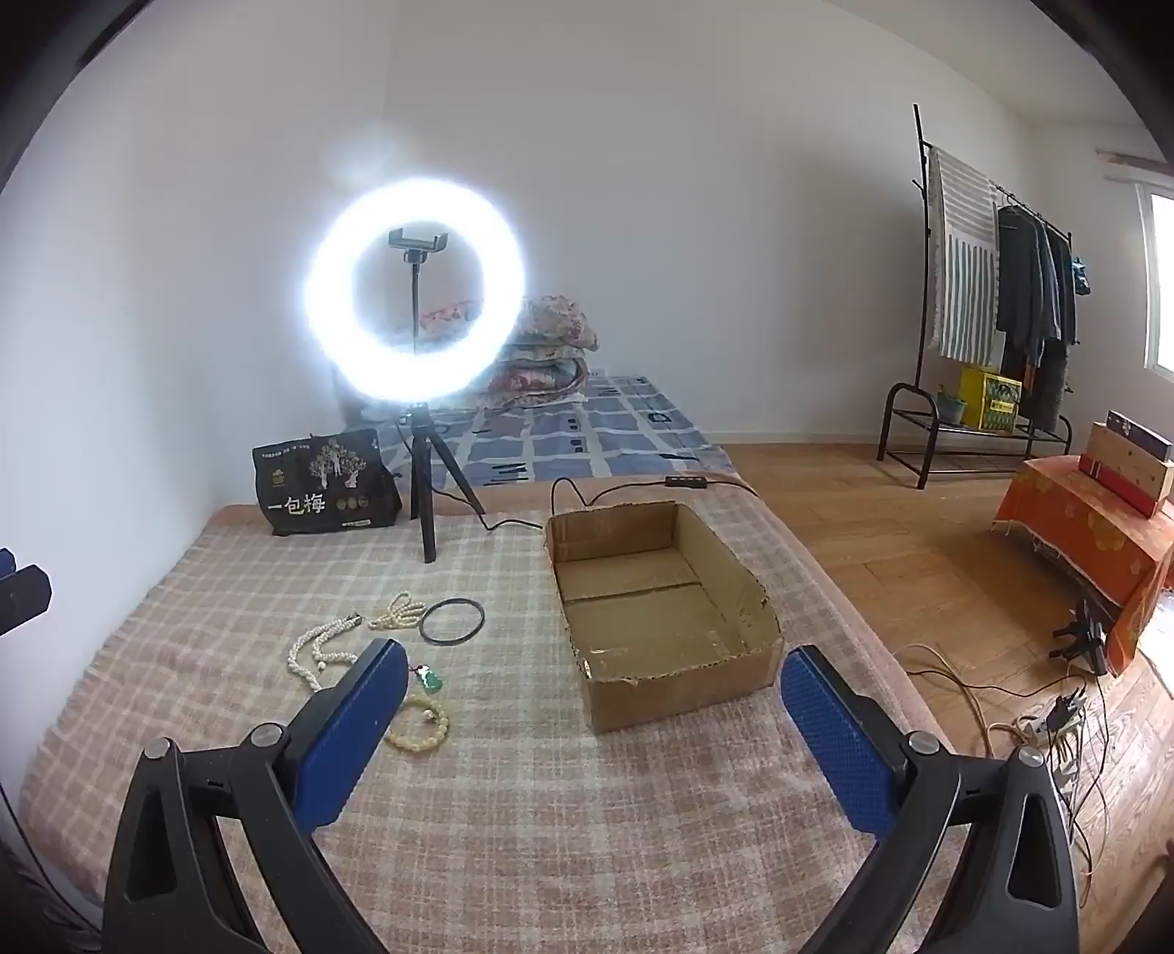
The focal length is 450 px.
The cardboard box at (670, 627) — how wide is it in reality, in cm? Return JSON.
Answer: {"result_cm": 18.9}
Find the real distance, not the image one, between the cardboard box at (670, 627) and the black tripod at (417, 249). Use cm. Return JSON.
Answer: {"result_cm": 50.0}
